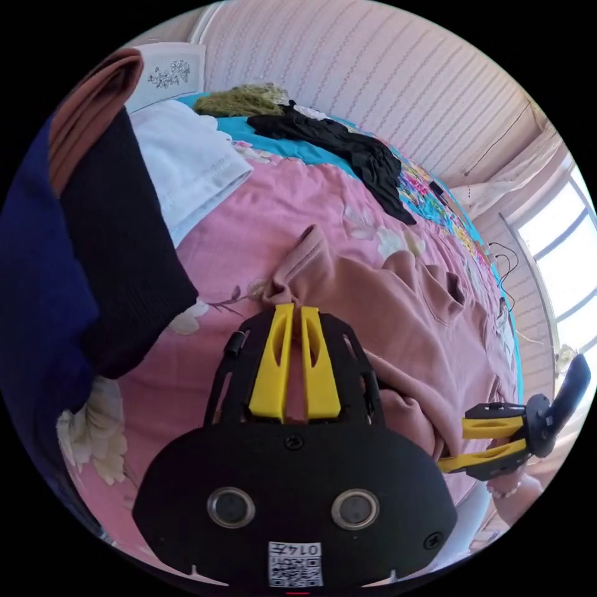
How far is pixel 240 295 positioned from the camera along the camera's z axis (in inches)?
6.59

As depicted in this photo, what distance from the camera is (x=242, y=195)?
0.205 metres

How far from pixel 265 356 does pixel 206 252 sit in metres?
0.141

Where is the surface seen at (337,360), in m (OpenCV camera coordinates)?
(0.018, 0.027, 0.081)

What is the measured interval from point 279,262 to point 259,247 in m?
0.029

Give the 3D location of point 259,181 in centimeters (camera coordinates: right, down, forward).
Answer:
(-6.2, -19.1, 22.8)

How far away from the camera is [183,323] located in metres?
0.143

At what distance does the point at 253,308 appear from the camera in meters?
0.166

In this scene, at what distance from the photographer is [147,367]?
4.56 inches

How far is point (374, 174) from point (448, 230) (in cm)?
39.3

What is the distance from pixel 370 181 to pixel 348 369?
0.493 m

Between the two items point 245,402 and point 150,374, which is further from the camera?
point 150,374

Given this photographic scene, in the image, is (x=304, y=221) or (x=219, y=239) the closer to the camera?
(x=219, y=239)

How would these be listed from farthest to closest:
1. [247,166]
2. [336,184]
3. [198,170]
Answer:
[336,184], [247,166], [198,170]

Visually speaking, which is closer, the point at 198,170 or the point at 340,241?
the point at 198,170

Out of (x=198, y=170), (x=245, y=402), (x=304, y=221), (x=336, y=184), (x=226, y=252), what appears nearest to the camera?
(x=245, y=402)

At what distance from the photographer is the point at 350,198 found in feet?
0.951

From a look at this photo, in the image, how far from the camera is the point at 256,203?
209 millimetres

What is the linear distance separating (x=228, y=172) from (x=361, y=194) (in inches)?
12.10

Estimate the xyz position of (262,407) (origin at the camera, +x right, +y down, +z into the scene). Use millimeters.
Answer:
(-15, 40, 62)

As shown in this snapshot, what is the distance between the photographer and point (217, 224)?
178 millimetres

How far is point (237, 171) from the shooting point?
0.416 feet

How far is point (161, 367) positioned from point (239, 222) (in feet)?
0.577
